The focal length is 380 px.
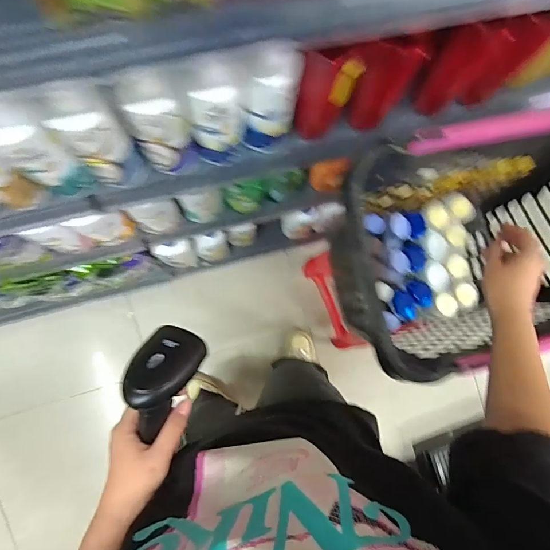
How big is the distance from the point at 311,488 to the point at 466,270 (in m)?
0.650

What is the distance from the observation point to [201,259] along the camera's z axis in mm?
1267

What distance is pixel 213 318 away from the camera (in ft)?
4.944

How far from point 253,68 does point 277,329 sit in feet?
3.656

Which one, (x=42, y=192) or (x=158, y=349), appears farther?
(x=42, y=192)

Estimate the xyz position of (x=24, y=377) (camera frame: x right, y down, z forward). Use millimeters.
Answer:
(-993, 420, 1568)

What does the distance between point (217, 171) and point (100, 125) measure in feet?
0.933

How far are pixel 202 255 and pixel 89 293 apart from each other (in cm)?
37.6

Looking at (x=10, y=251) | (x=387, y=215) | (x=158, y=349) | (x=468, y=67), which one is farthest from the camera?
(x=10, y=251)

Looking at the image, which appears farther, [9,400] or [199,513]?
[9,400]

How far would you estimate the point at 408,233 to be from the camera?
2.655 feet

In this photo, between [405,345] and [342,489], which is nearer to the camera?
[342,489]

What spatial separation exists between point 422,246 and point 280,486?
2.084 ft

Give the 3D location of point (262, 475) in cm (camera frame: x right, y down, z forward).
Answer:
(-1.1, 18.8, 33.9)

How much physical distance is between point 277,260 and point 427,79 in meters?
0.886

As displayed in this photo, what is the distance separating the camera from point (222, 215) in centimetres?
100.8

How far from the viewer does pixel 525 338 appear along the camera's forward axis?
1.461 ft

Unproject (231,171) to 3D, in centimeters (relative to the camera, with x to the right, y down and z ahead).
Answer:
(-8.1, -19.8, 79.5)

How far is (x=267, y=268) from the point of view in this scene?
4.737ft

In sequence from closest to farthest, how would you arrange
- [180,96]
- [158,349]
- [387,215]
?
[158,349] → [180,96] → [387,215]

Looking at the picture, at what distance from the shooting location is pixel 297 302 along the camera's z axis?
1465 mm

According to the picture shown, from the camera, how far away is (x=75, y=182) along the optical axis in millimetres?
606

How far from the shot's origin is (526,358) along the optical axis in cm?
43.2
